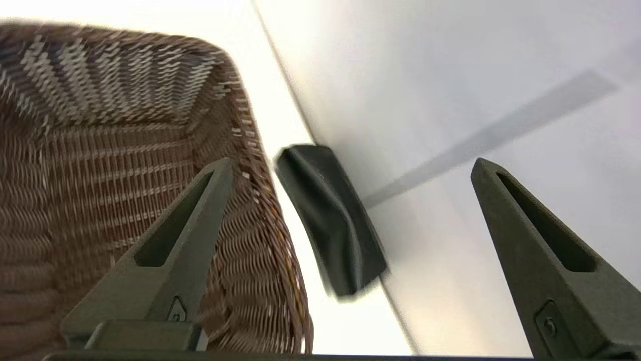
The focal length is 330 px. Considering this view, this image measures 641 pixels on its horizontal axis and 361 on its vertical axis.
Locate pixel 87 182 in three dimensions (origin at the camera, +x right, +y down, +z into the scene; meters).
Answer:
(-0.225, -0.010, 0.345)

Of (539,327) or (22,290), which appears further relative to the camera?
(22,290)

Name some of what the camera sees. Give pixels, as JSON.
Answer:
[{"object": "glasses case", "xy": [330, 225]}]

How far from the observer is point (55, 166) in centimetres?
33.0

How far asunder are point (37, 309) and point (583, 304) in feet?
1.204

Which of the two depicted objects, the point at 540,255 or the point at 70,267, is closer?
the point at 540,255

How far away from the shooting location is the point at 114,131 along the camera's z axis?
38.1 centimetres

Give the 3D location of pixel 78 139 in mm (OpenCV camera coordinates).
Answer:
(-244, -60, 356)

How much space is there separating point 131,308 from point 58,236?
12.51 inches

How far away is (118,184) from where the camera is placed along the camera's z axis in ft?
1.191

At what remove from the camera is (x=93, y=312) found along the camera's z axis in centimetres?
6.2

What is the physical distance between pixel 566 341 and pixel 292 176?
1.417ft

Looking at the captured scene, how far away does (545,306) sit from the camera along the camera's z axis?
0.252ft

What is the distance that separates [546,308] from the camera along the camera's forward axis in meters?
0.076

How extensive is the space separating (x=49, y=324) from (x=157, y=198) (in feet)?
0.543

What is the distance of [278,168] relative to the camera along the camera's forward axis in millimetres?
508

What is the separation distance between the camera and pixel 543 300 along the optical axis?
7.7 centimetres

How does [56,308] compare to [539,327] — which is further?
[56,308]
